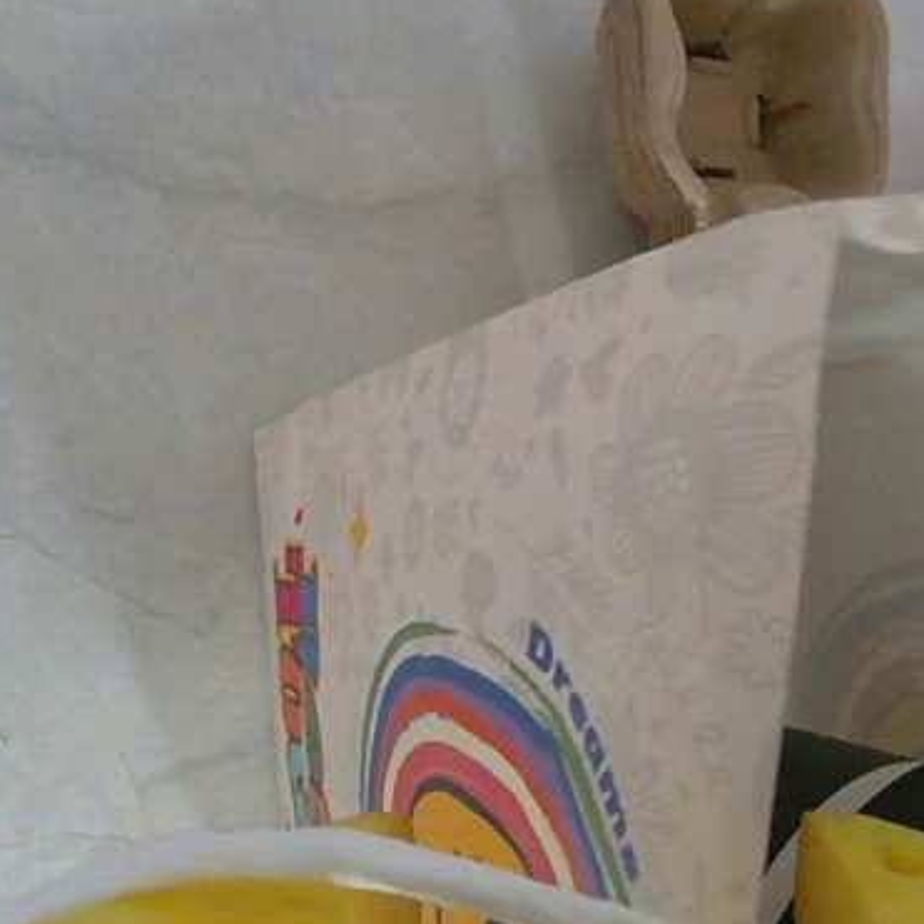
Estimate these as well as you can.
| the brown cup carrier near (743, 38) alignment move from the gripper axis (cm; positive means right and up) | (5.4, 6.7) |
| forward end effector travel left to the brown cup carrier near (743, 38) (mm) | 329 |
